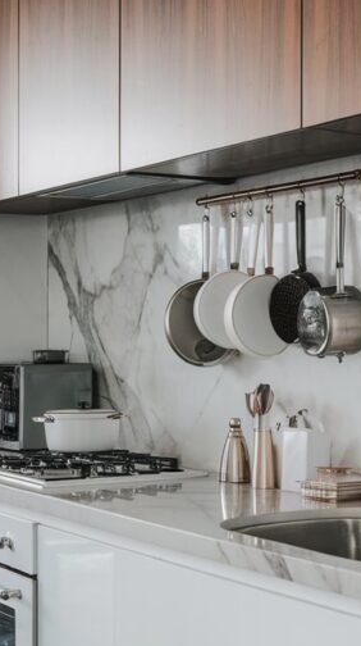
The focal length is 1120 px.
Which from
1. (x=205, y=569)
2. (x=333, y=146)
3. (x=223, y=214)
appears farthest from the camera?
(x=223, y=214)

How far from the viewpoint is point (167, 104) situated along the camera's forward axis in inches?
98.9

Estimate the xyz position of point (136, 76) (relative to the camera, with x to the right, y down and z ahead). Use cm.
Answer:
(-10, -58, 263)

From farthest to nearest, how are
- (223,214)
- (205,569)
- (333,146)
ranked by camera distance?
(223,214)
(333,146)
(205,569)

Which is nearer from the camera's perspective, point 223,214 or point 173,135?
point 173,135

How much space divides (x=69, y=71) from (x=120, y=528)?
133 cm

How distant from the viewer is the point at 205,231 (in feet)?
9.69

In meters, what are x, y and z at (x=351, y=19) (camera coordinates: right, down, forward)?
(0.30, -0.53, 1.98)

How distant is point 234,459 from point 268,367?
0.25 meters

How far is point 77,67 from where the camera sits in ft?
9.49

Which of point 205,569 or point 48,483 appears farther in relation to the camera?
point 48,483

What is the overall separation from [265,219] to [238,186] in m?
0.16

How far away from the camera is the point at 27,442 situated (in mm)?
3377

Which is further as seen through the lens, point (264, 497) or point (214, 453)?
point (214, 453)

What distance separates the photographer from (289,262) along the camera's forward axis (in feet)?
8.89

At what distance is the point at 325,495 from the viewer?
2343 mm

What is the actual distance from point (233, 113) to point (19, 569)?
112cm

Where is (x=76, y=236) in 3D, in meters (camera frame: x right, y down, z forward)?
(-0.34, -0.28, 3.65)

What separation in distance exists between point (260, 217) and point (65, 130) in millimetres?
577

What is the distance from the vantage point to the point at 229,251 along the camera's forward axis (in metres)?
2.91

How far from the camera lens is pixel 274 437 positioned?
8.97 ft

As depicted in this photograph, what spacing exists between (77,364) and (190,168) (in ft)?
3.23

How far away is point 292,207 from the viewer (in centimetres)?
271
